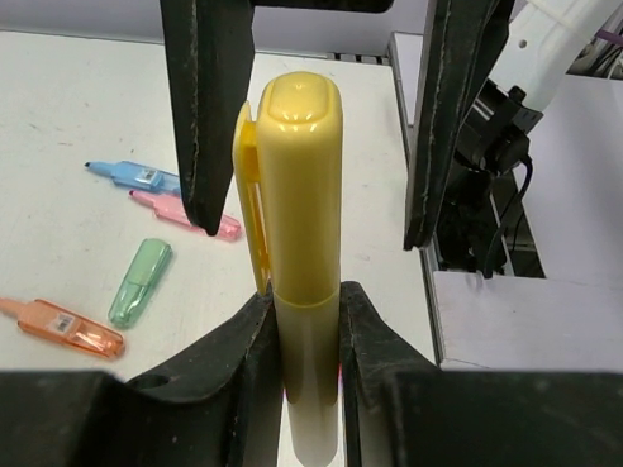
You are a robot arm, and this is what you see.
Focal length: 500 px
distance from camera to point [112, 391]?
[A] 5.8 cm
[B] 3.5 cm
[B] 3.5 cm

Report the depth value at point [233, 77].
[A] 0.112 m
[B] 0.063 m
[A] 0.112 m

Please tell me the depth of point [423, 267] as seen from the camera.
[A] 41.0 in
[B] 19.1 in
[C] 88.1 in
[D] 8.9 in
[B] 19.1 in

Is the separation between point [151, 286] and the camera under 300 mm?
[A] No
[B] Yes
[A] No

